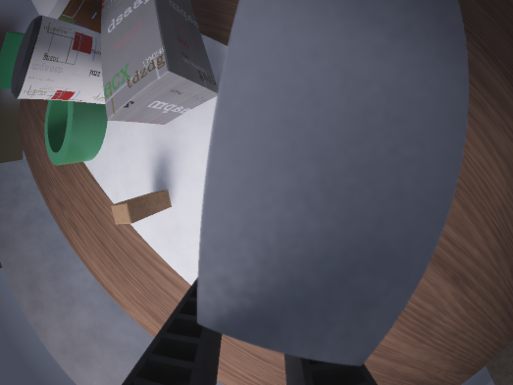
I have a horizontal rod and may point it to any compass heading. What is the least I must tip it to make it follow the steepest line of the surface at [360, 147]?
0°
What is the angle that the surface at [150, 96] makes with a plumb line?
0°
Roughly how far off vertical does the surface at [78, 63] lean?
0°
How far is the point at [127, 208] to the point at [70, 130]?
12.2 cm
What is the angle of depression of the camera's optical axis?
70°
